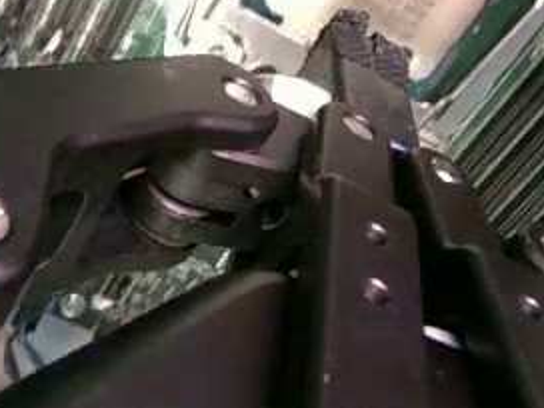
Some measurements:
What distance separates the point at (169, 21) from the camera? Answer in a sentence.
It's about 18.3 centimeters away.
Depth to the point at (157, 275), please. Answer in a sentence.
I'd say 23.3 centimeters.
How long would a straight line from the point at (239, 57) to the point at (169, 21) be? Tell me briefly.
About 1.8 centimeters, straight-line.
